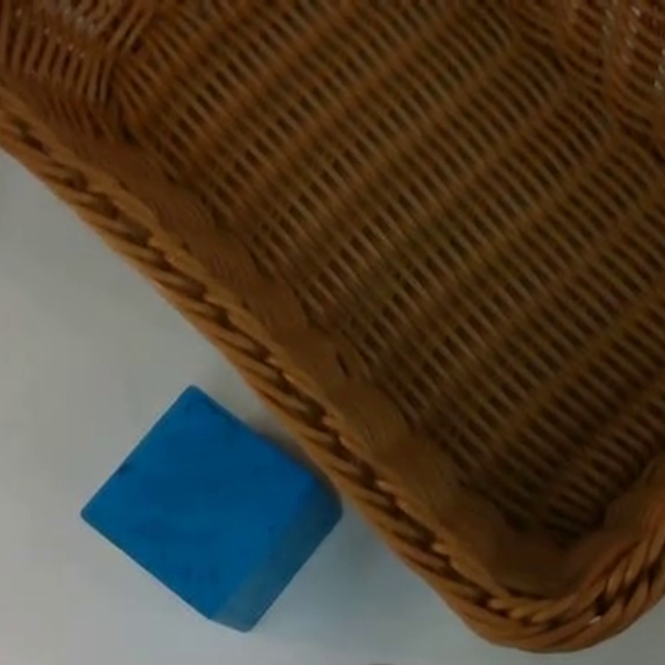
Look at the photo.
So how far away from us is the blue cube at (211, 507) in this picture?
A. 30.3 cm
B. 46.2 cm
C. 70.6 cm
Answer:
A. 30.3 cm
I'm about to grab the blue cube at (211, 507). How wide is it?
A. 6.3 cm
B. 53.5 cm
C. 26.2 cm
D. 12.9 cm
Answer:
A. 6.3 cm
